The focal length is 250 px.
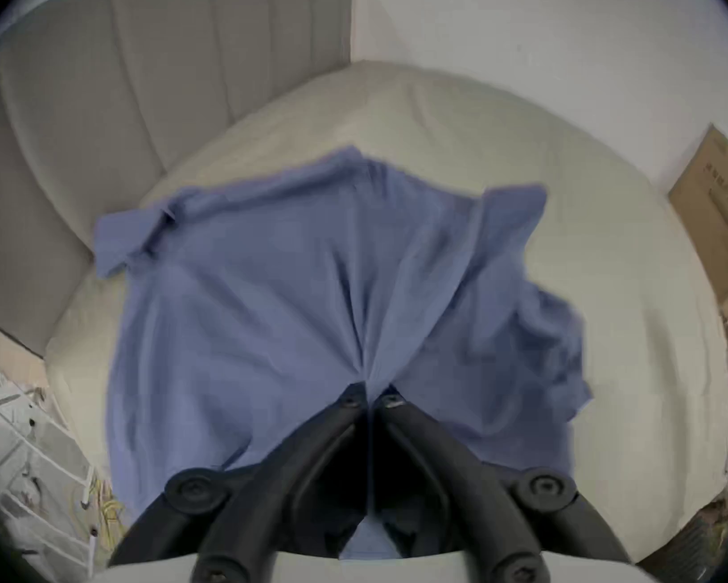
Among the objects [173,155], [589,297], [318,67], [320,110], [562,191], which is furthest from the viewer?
[318,67]

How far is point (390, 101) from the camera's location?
0.43 meters

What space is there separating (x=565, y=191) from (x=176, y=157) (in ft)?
2.13

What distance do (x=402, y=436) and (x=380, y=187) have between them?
24.6cm

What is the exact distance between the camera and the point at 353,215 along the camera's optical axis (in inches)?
9.40

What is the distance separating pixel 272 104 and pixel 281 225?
380 mm

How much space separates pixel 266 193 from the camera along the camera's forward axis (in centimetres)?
24.5

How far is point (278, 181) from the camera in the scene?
0.797 ft

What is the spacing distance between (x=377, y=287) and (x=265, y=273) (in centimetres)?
9.6

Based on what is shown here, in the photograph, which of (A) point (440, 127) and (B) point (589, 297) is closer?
(B) point (589, 297)

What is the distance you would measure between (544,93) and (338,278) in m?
1.01

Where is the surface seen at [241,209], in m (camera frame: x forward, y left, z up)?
(0.243, 0.131, 0.086)

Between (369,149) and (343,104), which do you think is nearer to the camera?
(369,149)

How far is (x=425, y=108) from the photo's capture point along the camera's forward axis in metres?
0.43

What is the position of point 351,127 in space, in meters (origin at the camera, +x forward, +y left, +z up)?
(0.346, 0.021, 0.259)

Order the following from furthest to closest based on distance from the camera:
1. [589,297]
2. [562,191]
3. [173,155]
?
[562,191] > [173,155] > [589,297]

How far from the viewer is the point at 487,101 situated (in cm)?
54.9

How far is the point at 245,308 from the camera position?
0.639 ft

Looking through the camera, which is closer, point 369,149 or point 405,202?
point 405,202

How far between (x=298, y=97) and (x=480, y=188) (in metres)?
0.43

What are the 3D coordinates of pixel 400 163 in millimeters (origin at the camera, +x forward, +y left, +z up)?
(298, -47, 166)

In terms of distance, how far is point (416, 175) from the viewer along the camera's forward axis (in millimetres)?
286

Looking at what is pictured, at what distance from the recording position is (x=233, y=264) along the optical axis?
0.21 meters
